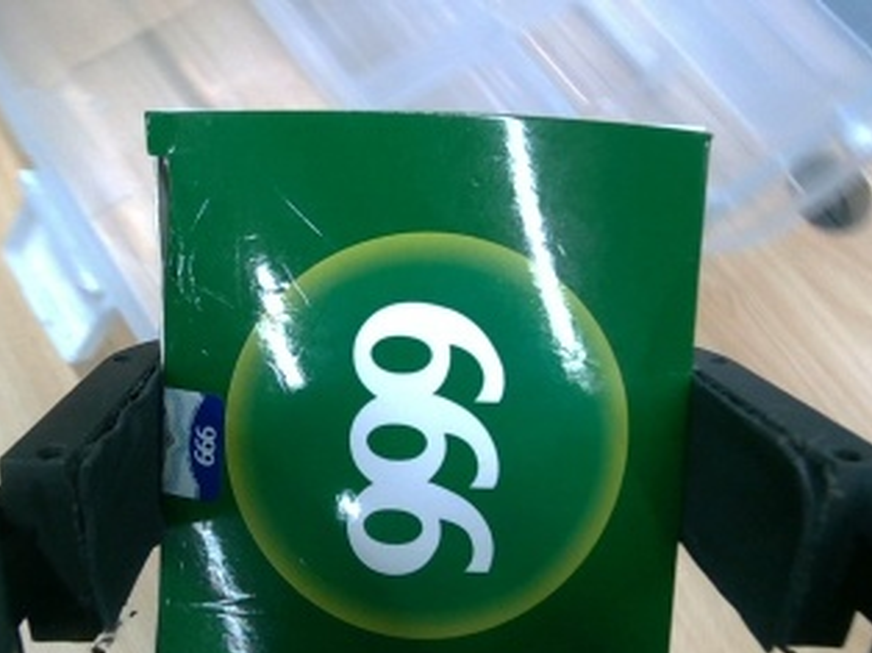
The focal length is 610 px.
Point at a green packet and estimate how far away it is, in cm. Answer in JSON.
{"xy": [431, 265], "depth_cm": 7.9}
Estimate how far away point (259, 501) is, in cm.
8.3
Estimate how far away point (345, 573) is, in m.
0.083
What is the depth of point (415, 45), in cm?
37.8
